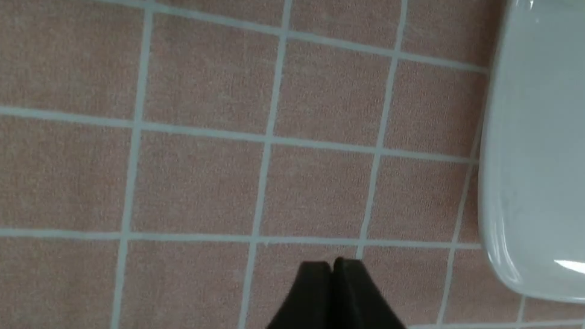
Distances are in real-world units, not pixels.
Q: What is the direct line distance between the point at (455, 306) and the point at (512, 101)?
A: The straight-line distance between the point at (455, 306) and the point at (512, 101) is 10 centimetres.
Q: Would the point at (526, 83) be more than 10 centimetres from the camera in this shot?
A: yes
Q: Who is nearer to the camera, the point at (55, 101) or the point at (496, 162)?
A: The nearer to the camera, of the point at (55, 101) and the point at (496, 162), is the point at (55, 101).
Q: Distance of the point at (455, 306) from the lens?
A: The camera sees the point at (455, 306) at a depth of 26 centimetres.
Q: quick q: the point at (512, 101) under 20 centimetres from the cam?
A: no
